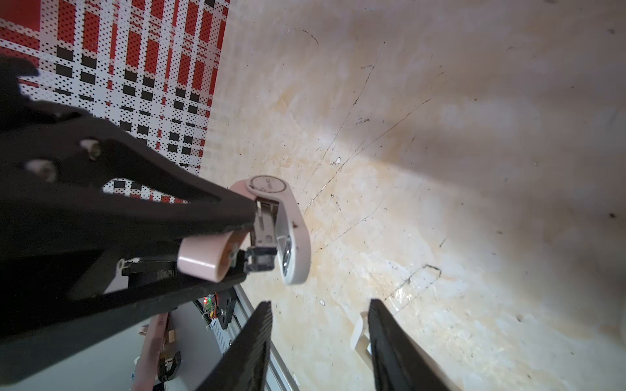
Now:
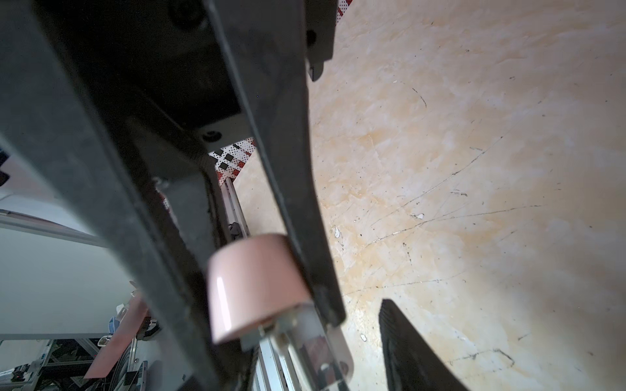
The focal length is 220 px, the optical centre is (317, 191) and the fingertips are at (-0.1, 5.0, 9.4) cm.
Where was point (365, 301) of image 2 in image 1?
[316, 266]
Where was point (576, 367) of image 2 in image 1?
[490, 252]
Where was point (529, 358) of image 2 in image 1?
[451, 261]
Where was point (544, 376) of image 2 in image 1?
[468, 274]
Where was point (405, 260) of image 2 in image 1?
[336, 211]
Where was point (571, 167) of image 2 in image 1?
[447, 44]
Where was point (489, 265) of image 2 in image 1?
[401, 183]
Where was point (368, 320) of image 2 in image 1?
[321, 283]
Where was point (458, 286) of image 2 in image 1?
[381, 216]
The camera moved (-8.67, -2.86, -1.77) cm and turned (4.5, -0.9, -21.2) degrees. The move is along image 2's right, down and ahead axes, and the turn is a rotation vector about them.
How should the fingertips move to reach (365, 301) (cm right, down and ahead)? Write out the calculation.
Match in image 1: (316, 266)
Lens distortion: small
Corrected for the turn = (316, 266) rotated by (-4.5, 0.9, 21.2) degrees = (288, 280)
Shift in x = 288 - 365 = -77 px
Pixels from centre = 288 - 317 = -29 px
Depth = (focal length × move right - pixels from centre × move ahead) / shift = (220 × (-8.67) - (-29) × (-1.77)) / (-77) = (-1907.4 - 51.33) / (-77) = -1958.73 / (-77) = 25.4 cm
Right of the camera ≈ 5.6 cm
Down from the camera ≈ 12.0 cm
Offset = (right, down, depth) - fingertips = (5.6, 12.0, 25.4) - (-0.1, 5.0, 9.4) = (5.7, 7.0, 16.0) cm
Between the fingers? no
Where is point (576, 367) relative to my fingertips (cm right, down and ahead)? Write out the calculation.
Match in image 1: (490, 252)
Lens distortion: small
Corrected for the turn = (490, 252) rotated by (-4.5, 0.9, 21.2) degrees = (463, 334)
Shift in x = 463 - 576 = -113 px
Pixels from centre = 463 - 317 = 146 px
Depth = (focal length × move right - pixels from centre × move ahead) / shift = (220 × (-8.67) - 146 × (-1.77)) / (-113) = (-1907.4 - (-258.42)) / (-113) = -1648.98 / (-113) = 14.6 cm
Right of the camera ≈ 17.3 cm
Down from the camera ≈ 11.1 cm
Offset = (right, down, depth) - fingertips = (17.3, 11.1, 14.6) - (-0.1, 5.0, 9.4) = (17.4, 6.1, 5.2) cm
Between the fingers? no
